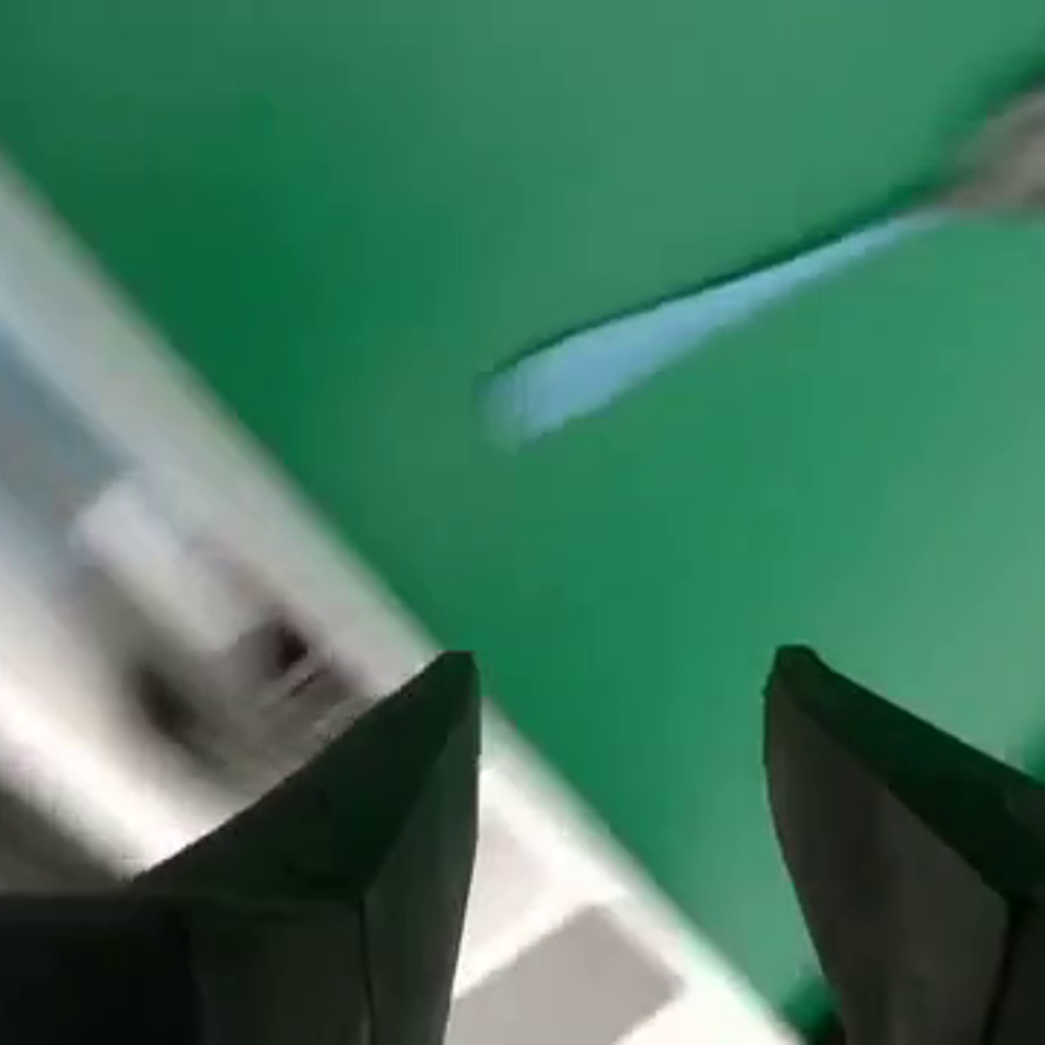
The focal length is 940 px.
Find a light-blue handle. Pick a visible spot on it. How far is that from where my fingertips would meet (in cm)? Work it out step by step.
Where the fingertips would meet: pixel (611, 686), depth ≈ 10.9 cm
Light-blue handle: pixel (596, 364), depth ≈ 19.9 cm
Forward = object depth − fingertip depth = 19.9 − 10.9 = 9.0 cm
Right of the fingertips ≈ 0.6 cm
Down from the fingertips ≈ -5.3 cm
Straight-line distance = √(forward² + right² + down²) = √(9.0² + 0.6² + (-5.3)²) = 10.5 cm
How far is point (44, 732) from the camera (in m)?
0.189
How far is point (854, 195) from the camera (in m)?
0.199
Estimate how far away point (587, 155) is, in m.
0.182
